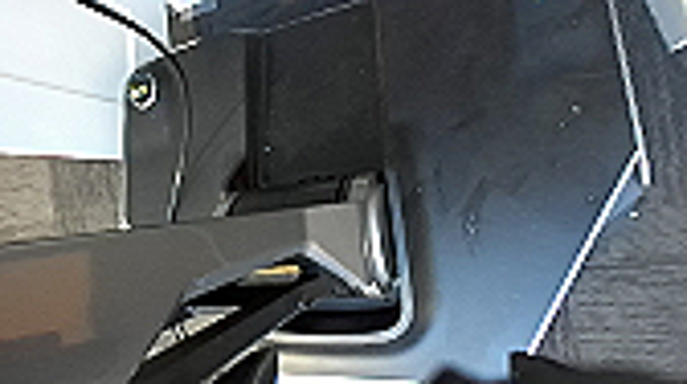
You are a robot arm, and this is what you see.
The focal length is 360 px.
> Please compare point column 321, row 136 and point column 382, row 238 and say which is nearer to the camera.
a) point column 321, row 136 b) point column 382, row 238
b
> I'm trying to figure out if point column 353, row 108 or point column 648, row 337 is closer to the camera. Which?
a) point column 648, row 337 b) point column 353, row 108
b
> Calculate the distance from point column 353, row 108 to point column 321, row 136.
a) 6 centimetres b) 2 centimetres c) 3 centimetres
a
> I want to know how far point column 513, row 271 is from the camera.
a) 20 centimetres b) 36 centimetres
b
> How far is point column 63, row 206 from me, looking through this camera?
a) 241 centimetres b) 104 centimetres c) 159 centimetres d) 69 centimetres
b
> Let me know the depth of point column 488, row 165.
a) 72 centimetres b) 20 centimetres c) 38 centimetres
c
